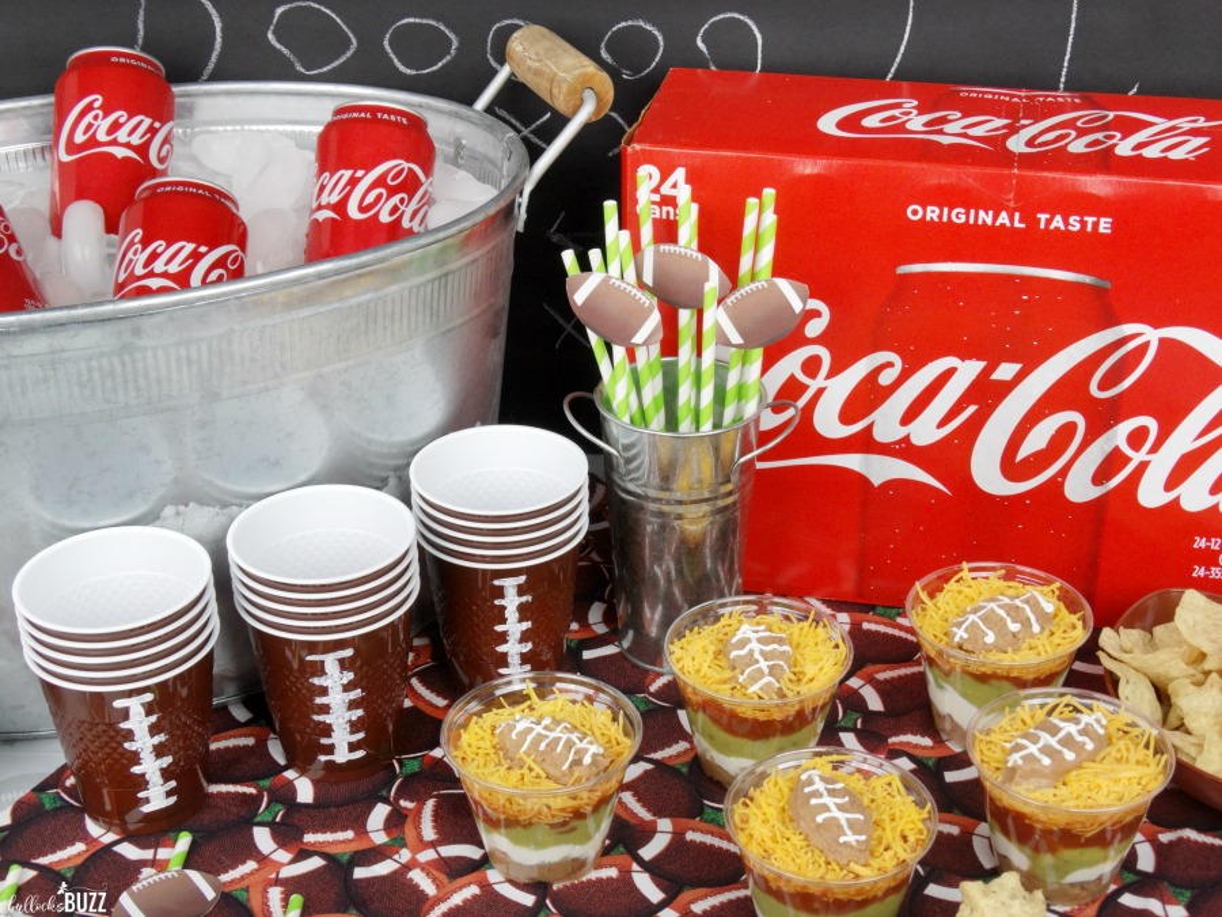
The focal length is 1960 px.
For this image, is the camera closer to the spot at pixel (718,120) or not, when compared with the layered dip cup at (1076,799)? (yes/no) No.
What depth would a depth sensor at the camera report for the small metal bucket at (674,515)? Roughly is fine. 1030 mm.
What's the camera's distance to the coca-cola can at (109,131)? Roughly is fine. 1064 mm.
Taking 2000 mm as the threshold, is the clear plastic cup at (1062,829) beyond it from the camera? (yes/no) No.
